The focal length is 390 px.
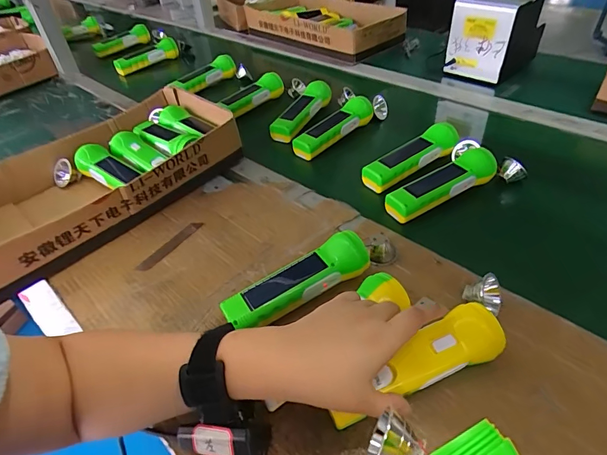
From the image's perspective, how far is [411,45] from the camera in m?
1.009

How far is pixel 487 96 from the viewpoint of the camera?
0.792 m

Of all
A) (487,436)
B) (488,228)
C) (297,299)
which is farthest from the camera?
(488,228)

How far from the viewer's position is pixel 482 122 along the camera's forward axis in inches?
32.70

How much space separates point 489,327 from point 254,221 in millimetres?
311

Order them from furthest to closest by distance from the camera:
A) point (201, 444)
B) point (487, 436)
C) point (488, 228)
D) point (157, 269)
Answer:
point (488, 228)
point (157, 269)
point (201, 444)
point (487, 436)

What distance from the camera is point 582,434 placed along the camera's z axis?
1.042 feet

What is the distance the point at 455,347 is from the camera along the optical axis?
13.31 inches

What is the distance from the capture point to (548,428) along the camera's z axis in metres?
0.321

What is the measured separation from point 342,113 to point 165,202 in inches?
13.29

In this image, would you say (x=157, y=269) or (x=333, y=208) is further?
(x=333, y=208)

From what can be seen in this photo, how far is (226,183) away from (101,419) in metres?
0.378

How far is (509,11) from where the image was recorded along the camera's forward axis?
2.396 feet

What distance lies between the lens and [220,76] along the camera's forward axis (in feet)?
2.990

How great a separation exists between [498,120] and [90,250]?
774 millimetres

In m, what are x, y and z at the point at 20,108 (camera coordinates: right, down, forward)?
(-0.624, -0.261, 0.867)

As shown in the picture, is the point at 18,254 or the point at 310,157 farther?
the point at 310,157

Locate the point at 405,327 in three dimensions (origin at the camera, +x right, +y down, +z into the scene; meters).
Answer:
(0.082, 0.080, 0.315)

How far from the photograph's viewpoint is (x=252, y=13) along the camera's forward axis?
114.3cm

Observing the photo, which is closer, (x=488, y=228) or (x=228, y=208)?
(x=228, y=208)

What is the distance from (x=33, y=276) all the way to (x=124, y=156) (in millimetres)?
233

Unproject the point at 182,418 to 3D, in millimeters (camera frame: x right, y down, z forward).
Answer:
(-105, 165, 341)

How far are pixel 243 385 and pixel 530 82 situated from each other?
0.845 m
